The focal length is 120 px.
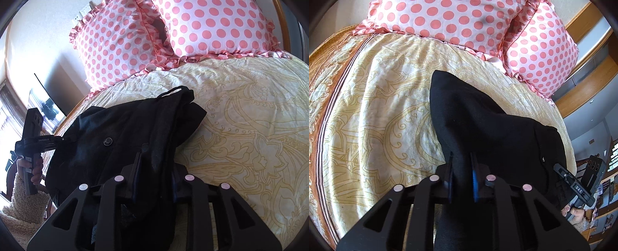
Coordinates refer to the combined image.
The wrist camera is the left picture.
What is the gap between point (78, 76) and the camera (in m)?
0.687

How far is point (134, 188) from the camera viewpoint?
69 millimetres

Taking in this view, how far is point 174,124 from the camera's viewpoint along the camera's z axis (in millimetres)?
112

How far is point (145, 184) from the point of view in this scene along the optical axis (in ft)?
0.290

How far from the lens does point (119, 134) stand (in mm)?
170

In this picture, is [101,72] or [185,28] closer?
[185,28]

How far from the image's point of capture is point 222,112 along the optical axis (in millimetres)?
147

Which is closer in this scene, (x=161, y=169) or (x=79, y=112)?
(x=161, y=169)

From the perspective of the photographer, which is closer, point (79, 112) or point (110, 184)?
point (110, 184)

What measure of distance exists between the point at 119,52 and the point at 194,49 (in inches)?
11.09

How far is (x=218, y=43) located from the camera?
0.812 feet

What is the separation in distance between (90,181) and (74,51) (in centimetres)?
80.2

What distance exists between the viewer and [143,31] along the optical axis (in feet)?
1.112

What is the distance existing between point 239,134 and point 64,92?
47.36 inches

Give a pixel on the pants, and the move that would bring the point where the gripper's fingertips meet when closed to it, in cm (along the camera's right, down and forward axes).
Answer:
(119, 131), offset (-5.3, -2.7, 4.4)

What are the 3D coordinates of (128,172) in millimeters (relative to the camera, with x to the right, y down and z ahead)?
(-20, 36, 85)

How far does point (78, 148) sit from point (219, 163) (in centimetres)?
23.6

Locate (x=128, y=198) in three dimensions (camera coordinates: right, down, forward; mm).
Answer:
(-16, 44, 61)
